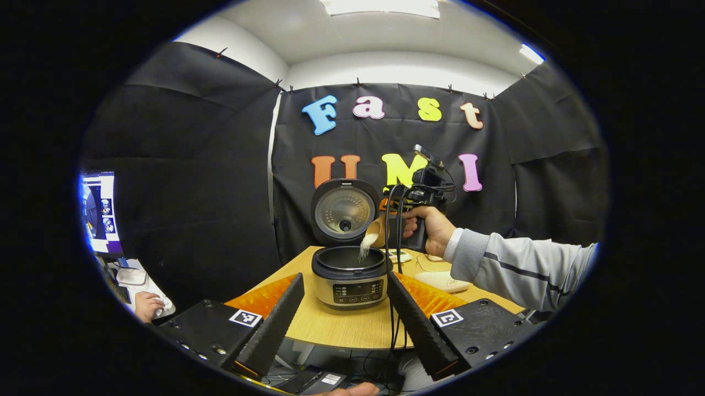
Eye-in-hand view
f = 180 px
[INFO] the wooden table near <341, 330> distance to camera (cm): 29
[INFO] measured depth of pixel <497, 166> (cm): 85
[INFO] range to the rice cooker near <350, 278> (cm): 36
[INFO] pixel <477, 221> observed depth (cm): 90
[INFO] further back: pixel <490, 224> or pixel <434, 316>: pixel <490, 224>
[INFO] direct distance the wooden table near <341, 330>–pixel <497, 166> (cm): 129
